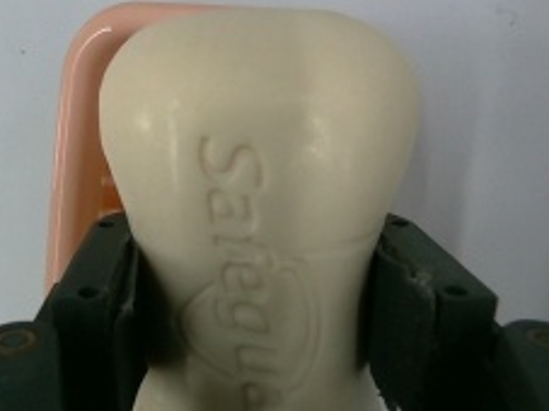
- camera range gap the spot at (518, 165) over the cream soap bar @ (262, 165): 6.2 centimeters.
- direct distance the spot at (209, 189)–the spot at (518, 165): 9.3 centimeters.
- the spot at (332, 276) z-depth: 8.4 centimeters.
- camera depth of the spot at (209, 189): 7.8 centimeters.
